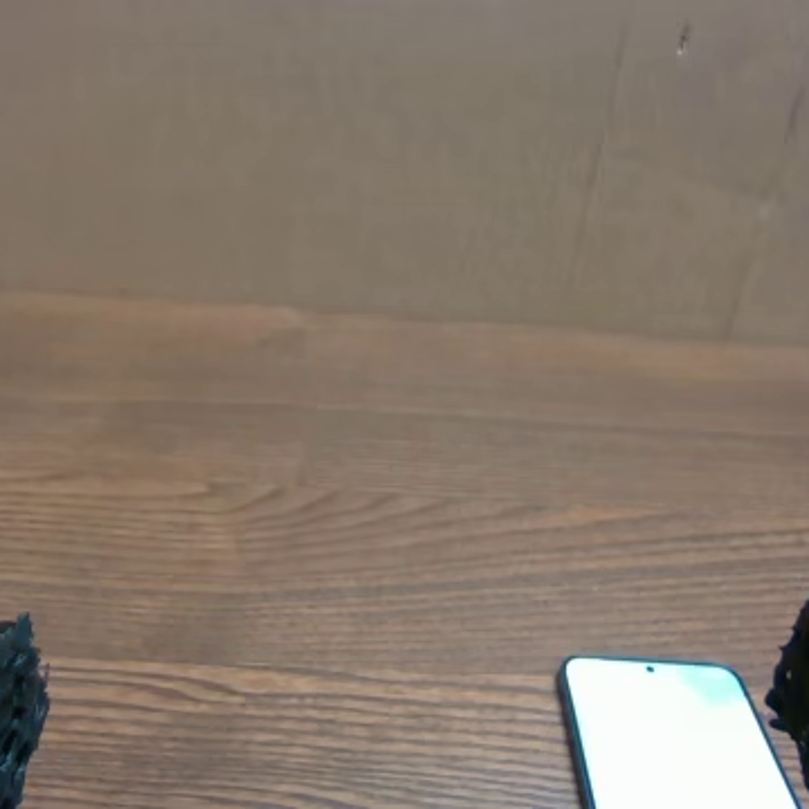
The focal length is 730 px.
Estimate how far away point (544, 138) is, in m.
0.558
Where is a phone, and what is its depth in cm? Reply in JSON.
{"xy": [666, 729], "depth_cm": 28.0}
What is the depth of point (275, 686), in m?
0.291
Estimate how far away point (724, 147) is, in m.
0.560
